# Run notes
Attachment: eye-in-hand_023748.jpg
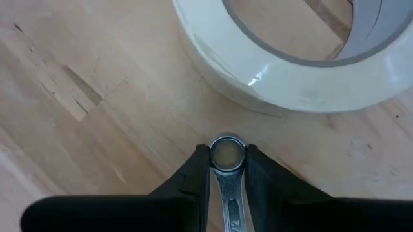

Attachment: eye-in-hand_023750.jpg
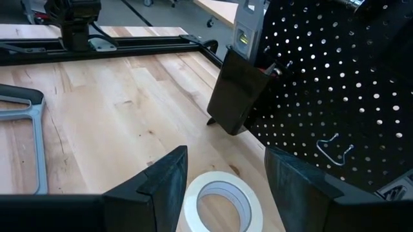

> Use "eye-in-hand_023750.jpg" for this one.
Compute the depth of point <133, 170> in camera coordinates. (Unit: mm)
Roughly 329 mm.
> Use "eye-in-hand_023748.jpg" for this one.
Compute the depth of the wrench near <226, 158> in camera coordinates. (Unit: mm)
About 100 mm from the camera.
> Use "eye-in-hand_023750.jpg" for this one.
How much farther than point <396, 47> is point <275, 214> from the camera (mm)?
Approximately 92 mm.
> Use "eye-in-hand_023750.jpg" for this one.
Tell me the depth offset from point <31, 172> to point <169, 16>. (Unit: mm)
By about 2874 mm.
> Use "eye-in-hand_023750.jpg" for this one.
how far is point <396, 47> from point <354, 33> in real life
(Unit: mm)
It comes to 51 mm.
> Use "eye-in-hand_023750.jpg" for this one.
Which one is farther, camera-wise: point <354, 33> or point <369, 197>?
Point <354, 33> is more distant.
